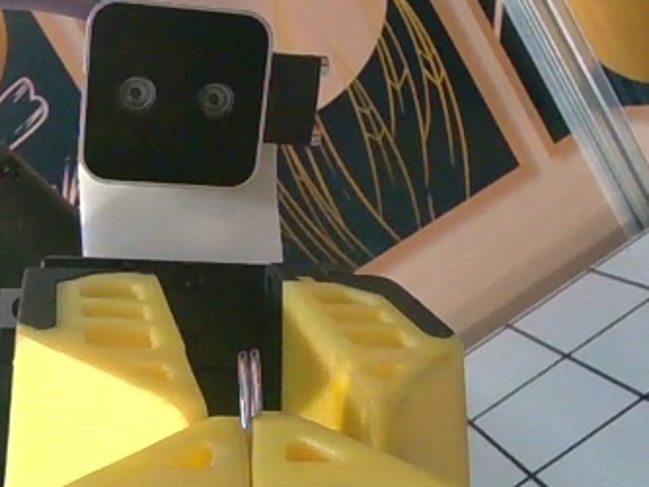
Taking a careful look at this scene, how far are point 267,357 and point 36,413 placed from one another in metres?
0.070

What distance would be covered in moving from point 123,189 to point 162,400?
0.306 ft

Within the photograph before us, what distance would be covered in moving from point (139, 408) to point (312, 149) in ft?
2.260

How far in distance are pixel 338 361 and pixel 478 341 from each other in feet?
2.276

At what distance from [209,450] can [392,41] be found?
0.740m

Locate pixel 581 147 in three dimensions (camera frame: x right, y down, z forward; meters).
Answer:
(0.272, -0.104, 0.848)

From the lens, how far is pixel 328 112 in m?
0.776

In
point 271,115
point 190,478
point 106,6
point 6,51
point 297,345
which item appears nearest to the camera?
point 190,478

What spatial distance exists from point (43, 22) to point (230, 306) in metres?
0.612

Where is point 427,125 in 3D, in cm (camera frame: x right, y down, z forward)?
(10.5, -12.2, 80.4)

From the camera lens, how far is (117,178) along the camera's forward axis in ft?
0.583

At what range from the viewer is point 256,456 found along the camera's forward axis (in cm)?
8.0

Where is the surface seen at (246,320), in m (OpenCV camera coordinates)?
(-0.018, 0.017, 0.178)

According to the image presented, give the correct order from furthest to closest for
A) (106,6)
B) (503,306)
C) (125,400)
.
(503,306), (106,6), (125,400)

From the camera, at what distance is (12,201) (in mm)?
240

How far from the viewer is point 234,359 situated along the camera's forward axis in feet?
0.577

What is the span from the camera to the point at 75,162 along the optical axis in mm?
740

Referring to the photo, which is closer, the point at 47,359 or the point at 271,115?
the point at 47,359

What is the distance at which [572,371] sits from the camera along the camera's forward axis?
2.178ft

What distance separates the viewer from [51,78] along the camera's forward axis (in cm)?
70.2

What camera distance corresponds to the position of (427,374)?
0.118 meters

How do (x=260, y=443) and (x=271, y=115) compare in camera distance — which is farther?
(x=271, y=115)

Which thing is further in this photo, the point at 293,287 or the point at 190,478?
the point at 293,287
